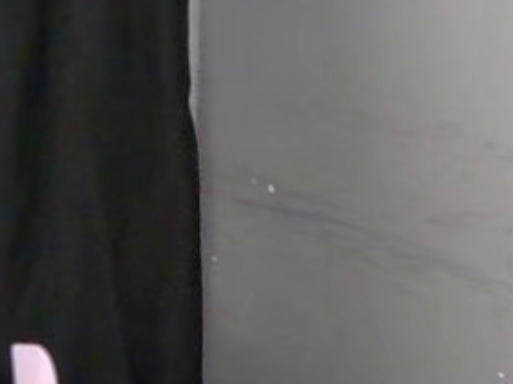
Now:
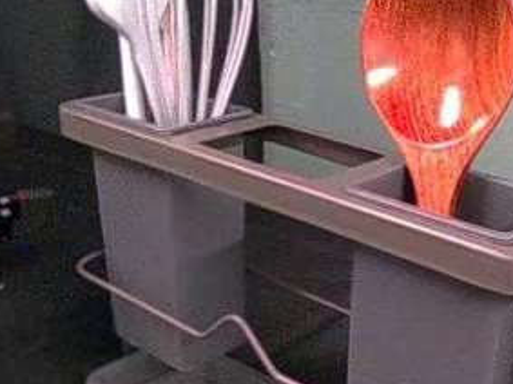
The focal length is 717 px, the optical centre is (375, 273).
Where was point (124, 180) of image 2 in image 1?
out of view
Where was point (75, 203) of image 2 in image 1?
out of view
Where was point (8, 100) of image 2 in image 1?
out of view
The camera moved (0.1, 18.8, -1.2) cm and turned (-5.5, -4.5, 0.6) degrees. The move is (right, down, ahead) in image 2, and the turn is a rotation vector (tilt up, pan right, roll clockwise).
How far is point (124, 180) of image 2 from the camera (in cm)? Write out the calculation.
Same point in image 1: out of view, so can't triangulate
Depth by eye ≈ 31.5 cm
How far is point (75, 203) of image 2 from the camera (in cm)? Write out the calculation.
Same point in image 1: out of view, so can't triangulate
Depth by eye ≈ 63.1 cm
